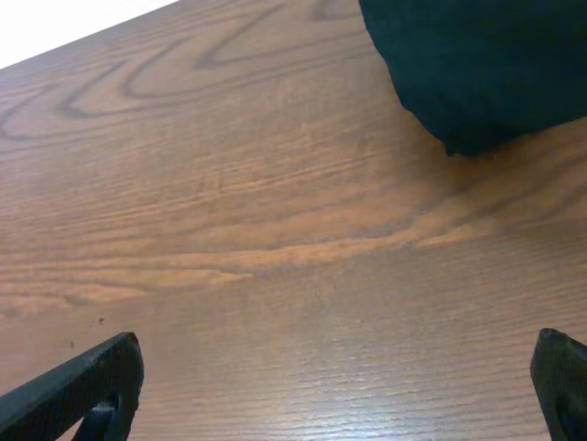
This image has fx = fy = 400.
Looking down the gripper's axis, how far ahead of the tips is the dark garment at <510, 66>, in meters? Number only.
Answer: 0.240
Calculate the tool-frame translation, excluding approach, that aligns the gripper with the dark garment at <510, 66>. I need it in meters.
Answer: right by 0.129, up by 0.052
